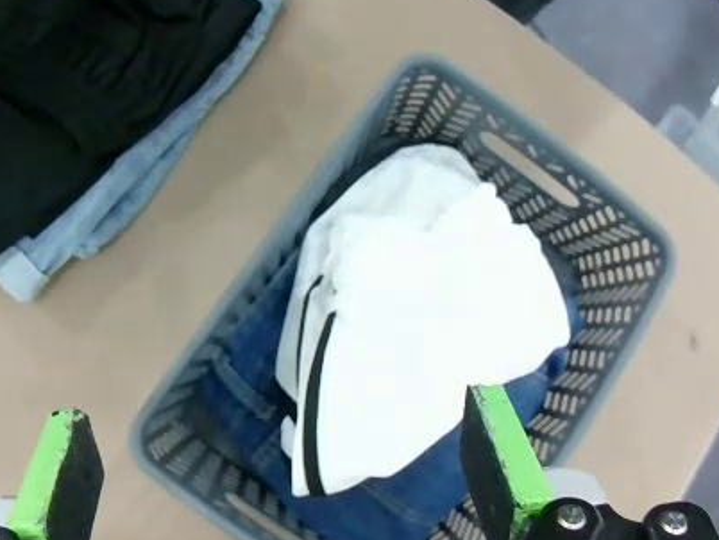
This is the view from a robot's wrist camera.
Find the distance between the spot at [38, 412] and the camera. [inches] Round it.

About 18 in.

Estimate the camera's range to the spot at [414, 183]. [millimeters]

About 420 mm.

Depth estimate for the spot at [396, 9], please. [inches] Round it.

About 20 in.

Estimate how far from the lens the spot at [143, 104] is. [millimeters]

About 429 mm.

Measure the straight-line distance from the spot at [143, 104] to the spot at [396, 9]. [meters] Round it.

About 0.23 m.

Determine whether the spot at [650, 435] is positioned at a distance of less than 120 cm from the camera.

Yep.

